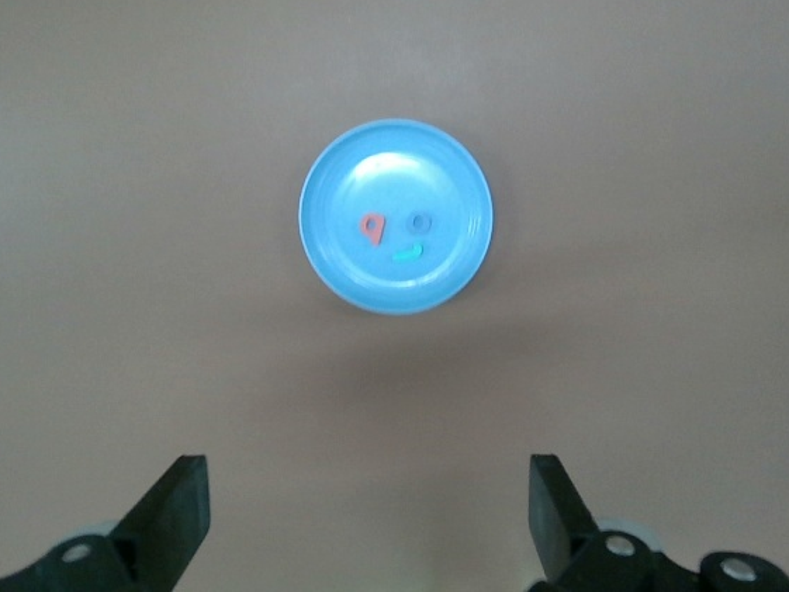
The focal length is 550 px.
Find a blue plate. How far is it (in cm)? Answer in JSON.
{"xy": [395, 198], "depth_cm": 56.8}
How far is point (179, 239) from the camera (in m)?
0.59
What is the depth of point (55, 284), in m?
0.60
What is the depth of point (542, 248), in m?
0.58
